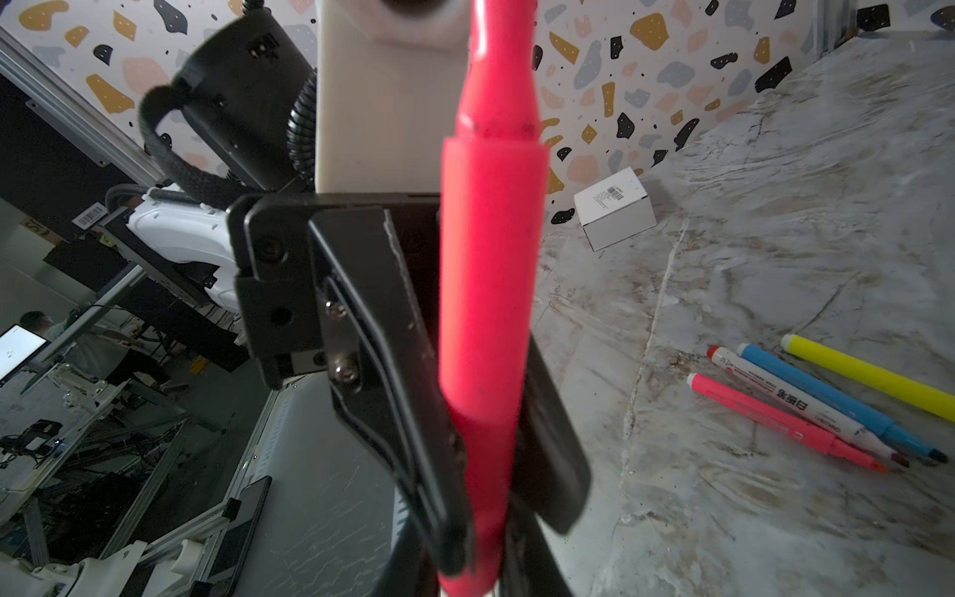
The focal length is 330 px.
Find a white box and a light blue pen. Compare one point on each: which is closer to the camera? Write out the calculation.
White box: pixel (615, 209), depth ≈ 47.0 cm
Light blue pen: pixel (828, 392), depth ≈ 25.3 cm
Depths: 25.3 < 47.0
Closer to the camera: light blue pen
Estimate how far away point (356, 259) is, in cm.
8.2
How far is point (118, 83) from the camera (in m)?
0.49
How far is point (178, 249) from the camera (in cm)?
30.7
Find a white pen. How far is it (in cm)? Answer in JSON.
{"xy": [784, 399], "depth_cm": 26.5}
